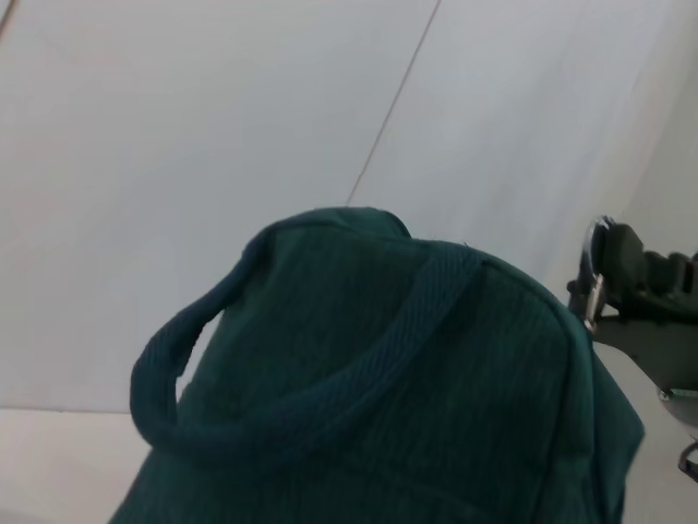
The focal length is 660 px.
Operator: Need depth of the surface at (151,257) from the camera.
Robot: 50.5 centimetres
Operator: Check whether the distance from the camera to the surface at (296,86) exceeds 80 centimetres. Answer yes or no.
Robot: no
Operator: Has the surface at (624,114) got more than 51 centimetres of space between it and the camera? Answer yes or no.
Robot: yes
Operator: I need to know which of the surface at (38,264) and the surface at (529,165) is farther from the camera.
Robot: the surface at (529,165)
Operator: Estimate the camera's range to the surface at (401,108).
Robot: 67.5 centimetres
